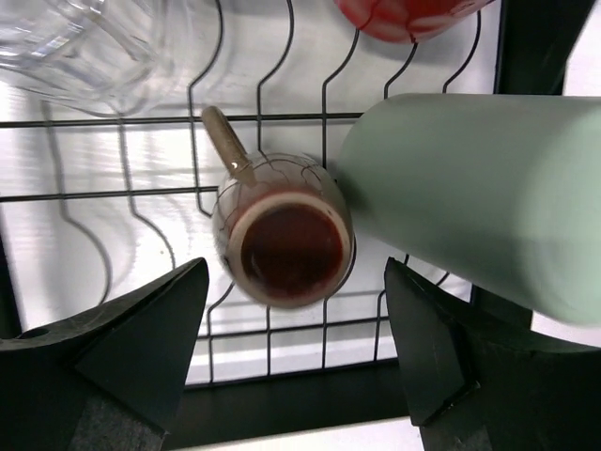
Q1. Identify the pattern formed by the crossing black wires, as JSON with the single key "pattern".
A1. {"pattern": "grid"}

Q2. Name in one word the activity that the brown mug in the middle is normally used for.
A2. Drinking

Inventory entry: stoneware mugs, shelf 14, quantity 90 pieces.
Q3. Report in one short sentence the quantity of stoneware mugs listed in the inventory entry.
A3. The listed quantity is 90 pieces.

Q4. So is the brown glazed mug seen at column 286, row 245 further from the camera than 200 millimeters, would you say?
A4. no

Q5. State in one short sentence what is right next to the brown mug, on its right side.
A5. A smooth, pale green rounded object is next to the mug on its right.

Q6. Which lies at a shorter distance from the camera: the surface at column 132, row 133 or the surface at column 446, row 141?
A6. the surface at column 446, row 141

